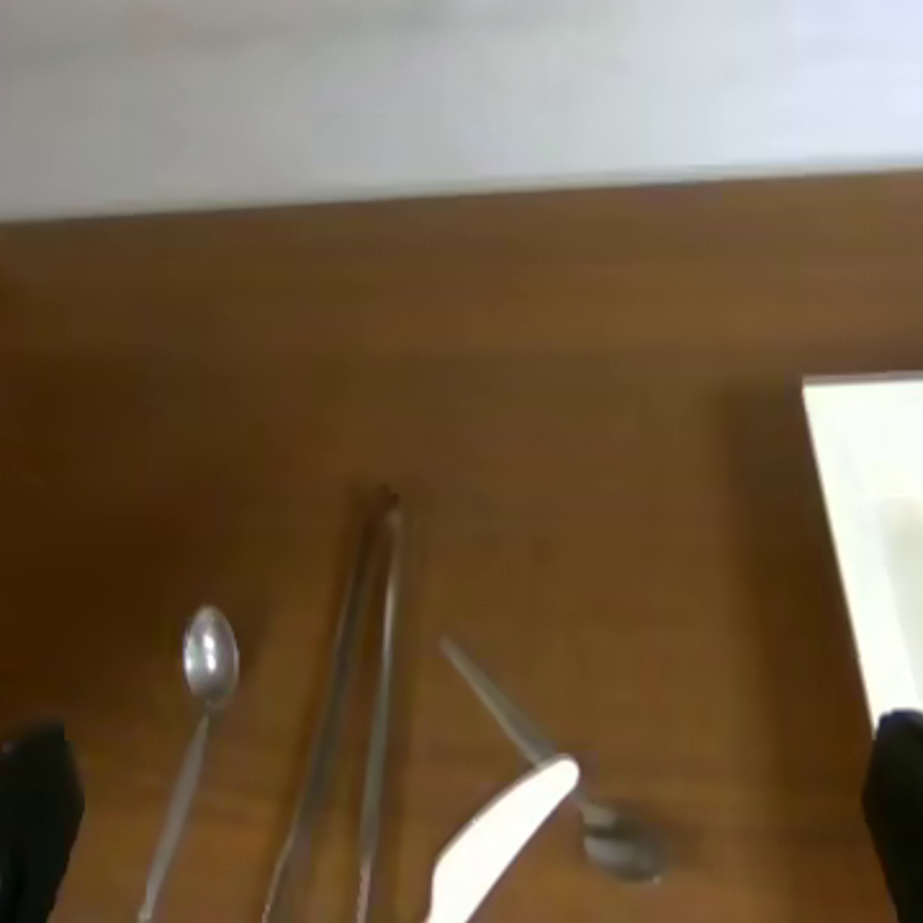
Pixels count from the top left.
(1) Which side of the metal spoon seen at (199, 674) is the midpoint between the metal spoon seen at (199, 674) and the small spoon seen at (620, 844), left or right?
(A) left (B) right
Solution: B
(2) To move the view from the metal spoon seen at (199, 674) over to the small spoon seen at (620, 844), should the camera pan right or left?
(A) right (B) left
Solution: A
